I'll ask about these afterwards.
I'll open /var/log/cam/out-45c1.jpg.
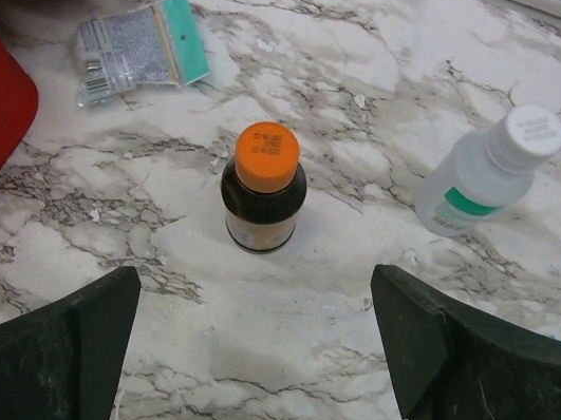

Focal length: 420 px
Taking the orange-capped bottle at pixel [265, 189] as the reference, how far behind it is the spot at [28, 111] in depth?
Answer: The spot at [28, 111] sits deeper in the scene than the orange-capped bottle at pixel [265, 189], by 9.4 cm.
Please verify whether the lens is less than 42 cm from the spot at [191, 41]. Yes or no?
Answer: yes
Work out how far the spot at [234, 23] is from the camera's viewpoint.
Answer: The distance from the camera to the spot at [234, 23] is 33.3 cm.
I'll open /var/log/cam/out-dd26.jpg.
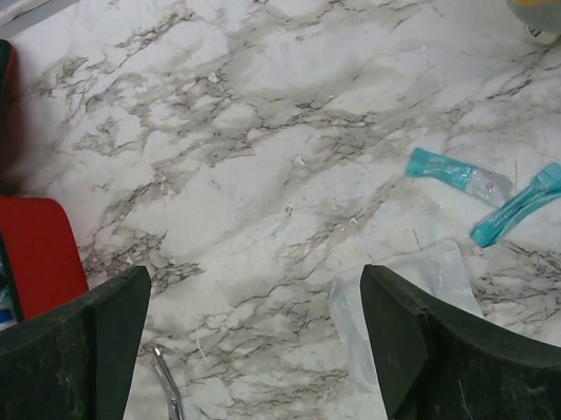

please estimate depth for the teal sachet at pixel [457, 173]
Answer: The range from the camera to the teal sachet at pixel [457, 173] is 30.9 cm.
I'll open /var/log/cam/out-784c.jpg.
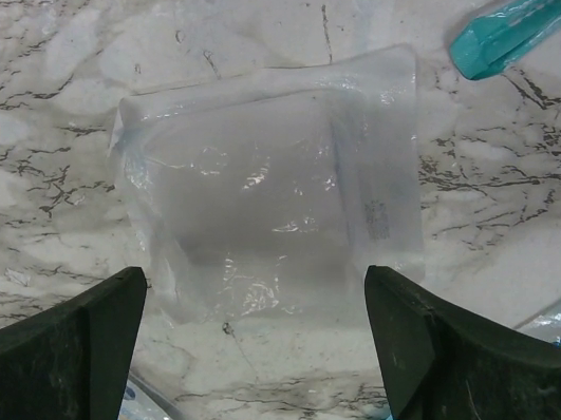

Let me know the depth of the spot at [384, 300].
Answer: The z-distance from the camera to the spot at [384, 300] is 12.7 cm.
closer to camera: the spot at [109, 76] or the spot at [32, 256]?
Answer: Of the spot at [109, 76] and the spot at [32, 256], the shallower in depth is the spot at [109, 76].
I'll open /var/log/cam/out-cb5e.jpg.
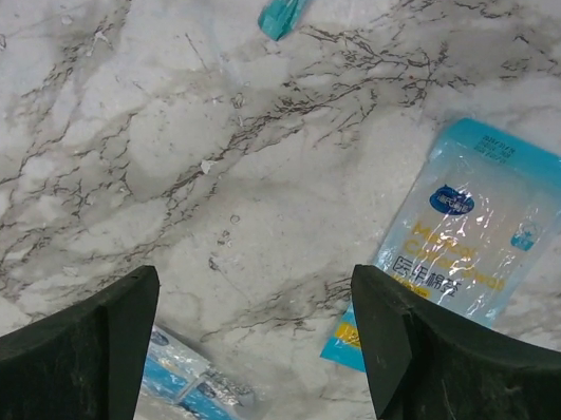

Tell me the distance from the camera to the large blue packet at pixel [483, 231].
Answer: The image puts the large blue packet at pixel [483, 231] at a depth of 25.2 cm.
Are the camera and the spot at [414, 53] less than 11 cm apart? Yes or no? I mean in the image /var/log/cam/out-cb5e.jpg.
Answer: no
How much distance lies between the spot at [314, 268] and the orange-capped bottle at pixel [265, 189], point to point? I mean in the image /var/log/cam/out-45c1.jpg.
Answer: The actual distance between the spot at [314, 268] and the orange-capped bottle at pixel [265, 189] is close to 9.5 cm.
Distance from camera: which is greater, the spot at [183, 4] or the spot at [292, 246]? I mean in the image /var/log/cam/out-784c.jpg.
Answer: From the camera's viewpoint, the farther of the spot at [183, 4] and the spot at [292, 246] is the spot at [292, 246].
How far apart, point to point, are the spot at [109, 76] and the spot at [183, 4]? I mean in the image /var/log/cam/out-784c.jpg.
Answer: From the spot at [109, 76] to the spot at [183, 4] it is 3.6 cm.
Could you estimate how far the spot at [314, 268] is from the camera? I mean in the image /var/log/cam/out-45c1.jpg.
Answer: Looking through the camera, the spot at [314, 268] is about 26.7 cm away.
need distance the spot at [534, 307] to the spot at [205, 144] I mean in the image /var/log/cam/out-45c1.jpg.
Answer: A string stretched from the spot at [534, 307] to the spot at [205, 144] would measure 24.4 cm.
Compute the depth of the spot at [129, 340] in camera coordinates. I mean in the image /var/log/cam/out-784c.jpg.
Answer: The depth at the spot at [129, 340] is 13.0 cm.
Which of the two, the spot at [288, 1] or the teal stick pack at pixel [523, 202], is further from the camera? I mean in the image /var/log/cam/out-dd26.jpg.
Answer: As for the spot at [288, 1] and the teal stick pack at pixel [523, 202], the farther away is the spot at [288, 1].
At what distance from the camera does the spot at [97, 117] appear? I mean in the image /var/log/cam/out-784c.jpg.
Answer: From the look of it, the spot at [97, 117] is 15.0 cm from the camera.
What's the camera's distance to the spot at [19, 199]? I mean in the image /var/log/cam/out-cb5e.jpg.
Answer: The spot at [19, 199] sits 26.2 cm from the camera.
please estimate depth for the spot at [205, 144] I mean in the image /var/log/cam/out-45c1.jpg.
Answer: The camera is separated from the spot at [205, 144] by 29.3 cm.
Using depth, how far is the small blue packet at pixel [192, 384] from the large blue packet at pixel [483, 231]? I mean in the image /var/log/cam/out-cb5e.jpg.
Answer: The vector from the small blue packet at pixel [192, 384] to the large blue packet at pixel [483, 231] has a length of 22.0 cm.
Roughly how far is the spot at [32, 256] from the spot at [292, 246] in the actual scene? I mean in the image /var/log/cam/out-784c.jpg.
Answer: The spot at [32, 256] and the spot at [292, 246] sit about 11.5 cm from each other.
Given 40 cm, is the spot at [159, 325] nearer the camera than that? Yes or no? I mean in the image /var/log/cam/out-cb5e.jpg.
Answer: yes
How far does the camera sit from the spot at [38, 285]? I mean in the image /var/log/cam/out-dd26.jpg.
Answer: The spot at [38, 285] has a depth from the camera of 39.9 cm.
